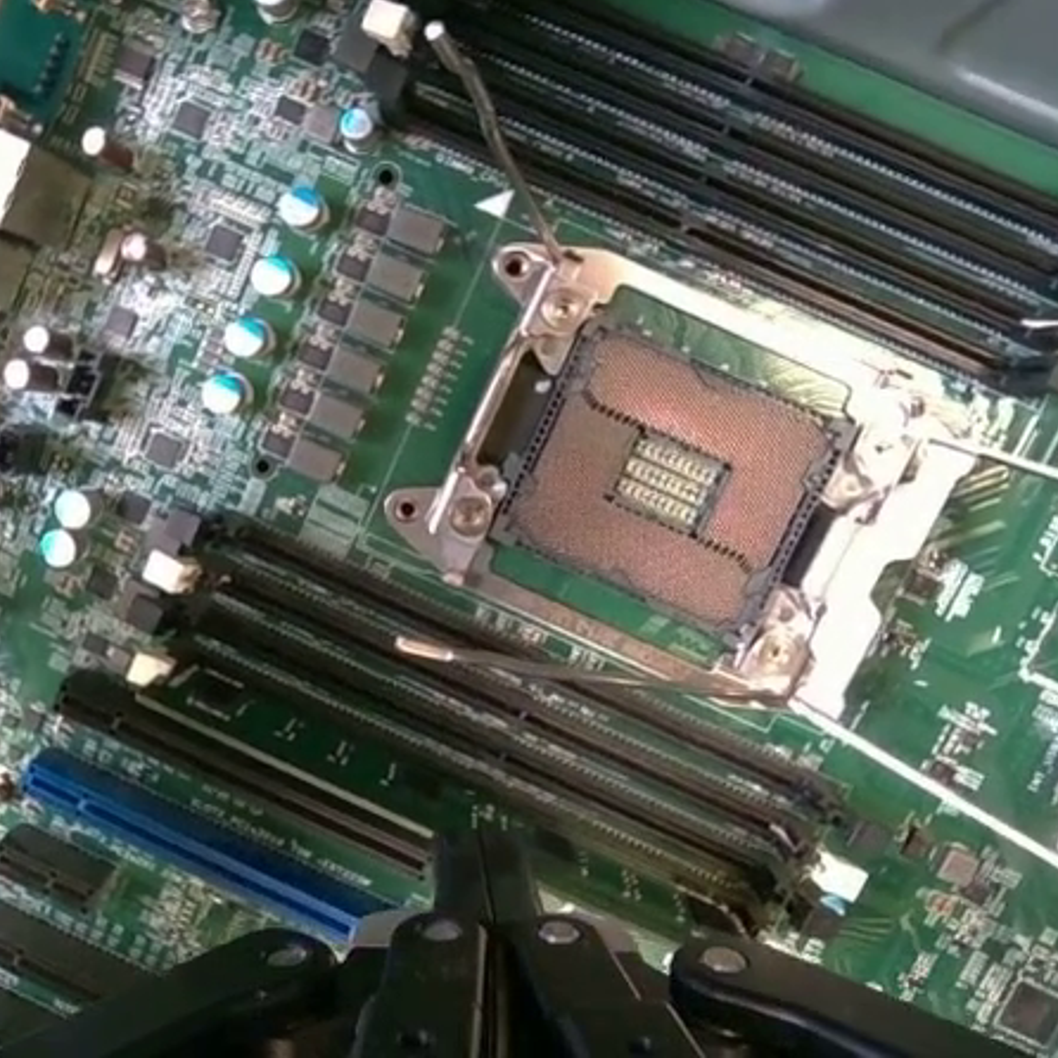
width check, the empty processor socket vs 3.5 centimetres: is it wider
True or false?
true

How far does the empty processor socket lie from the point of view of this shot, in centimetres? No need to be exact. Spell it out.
twenty centimetres

